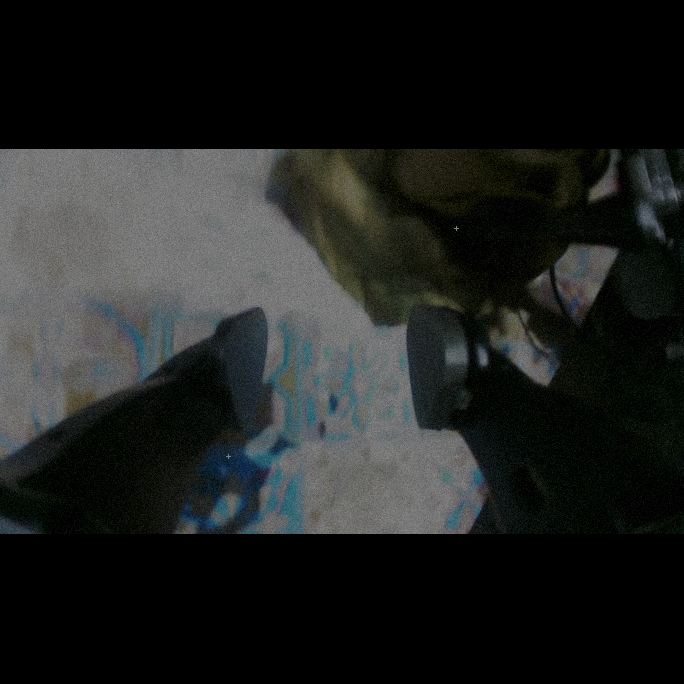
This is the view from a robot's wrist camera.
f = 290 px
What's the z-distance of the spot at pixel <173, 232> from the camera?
approx. 18.4 centimetres
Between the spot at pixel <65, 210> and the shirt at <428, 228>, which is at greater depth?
the shirt at <428, 228>
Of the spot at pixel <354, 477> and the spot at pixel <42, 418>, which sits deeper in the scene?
the spot at pixel <354, 477>
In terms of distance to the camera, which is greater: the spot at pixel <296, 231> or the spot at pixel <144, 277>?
the spot at pixel <296, 231>
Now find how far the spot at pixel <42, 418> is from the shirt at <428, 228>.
approx. 28.6 centimetres
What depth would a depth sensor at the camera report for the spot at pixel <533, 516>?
approx. 6.0 centimetres
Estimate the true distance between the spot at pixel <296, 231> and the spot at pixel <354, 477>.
approx. 18.6 centimetres
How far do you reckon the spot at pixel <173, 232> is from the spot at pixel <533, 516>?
approx. 22.3 centimetres
